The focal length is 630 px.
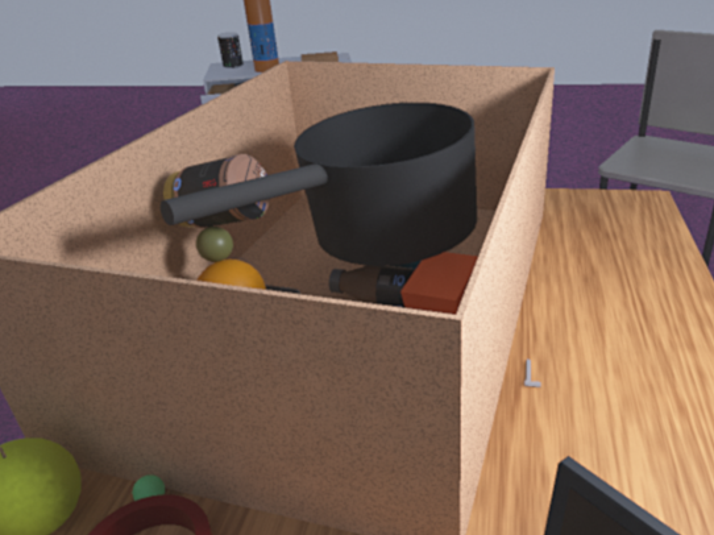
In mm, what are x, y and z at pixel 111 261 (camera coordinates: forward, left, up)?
(659, 249, 6)

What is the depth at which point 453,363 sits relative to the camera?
371mm

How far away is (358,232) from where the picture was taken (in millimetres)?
657

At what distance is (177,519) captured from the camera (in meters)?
0.51

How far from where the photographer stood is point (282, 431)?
0.46 metres

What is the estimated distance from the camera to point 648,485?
501 mm

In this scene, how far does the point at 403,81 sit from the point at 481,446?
578 millimetres

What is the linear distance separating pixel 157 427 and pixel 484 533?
271 mm

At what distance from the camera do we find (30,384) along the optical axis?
53.7 cm

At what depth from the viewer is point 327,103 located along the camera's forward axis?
0.97 meters

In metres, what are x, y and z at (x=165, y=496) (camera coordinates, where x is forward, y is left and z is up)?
(0.513, 0.154, -0.184)

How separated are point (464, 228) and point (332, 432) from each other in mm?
322

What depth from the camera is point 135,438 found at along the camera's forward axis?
1.729 ft

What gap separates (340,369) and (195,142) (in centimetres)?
46.1

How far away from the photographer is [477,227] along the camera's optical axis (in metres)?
0.92

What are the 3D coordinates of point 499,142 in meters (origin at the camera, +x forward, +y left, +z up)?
(0.905, -0.209, 0.182)
